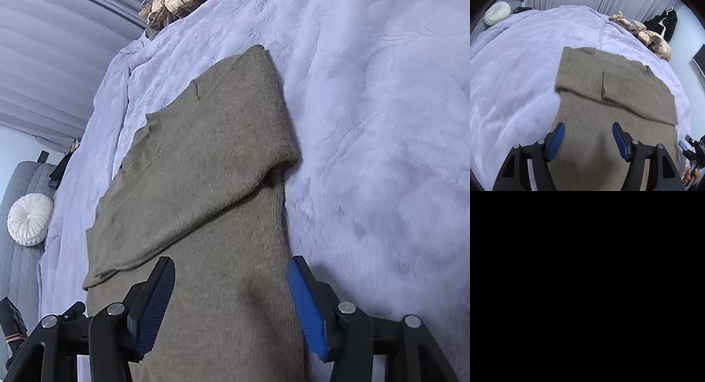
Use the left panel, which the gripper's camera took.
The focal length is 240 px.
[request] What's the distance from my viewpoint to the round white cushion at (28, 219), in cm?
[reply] 106.6 centimetres.
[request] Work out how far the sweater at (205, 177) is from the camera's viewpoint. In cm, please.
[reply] 22.7 centimetres.
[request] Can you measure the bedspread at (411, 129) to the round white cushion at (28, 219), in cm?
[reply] 166.7 centimetres.
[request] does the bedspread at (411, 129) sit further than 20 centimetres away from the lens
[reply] No.
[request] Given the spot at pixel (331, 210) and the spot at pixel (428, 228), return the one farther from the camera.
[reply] The spot at pixel (331, 210).
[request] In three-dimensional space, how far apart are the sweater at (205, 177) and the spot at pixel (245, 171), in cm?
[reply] 5.5 centimetres.
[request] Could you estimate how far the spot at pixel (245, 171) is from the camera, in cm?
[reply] 18.4 centimetres.
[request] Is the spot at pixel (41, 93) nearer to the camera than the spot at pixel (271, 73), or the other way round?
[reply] The spot at pixel (271, 73).
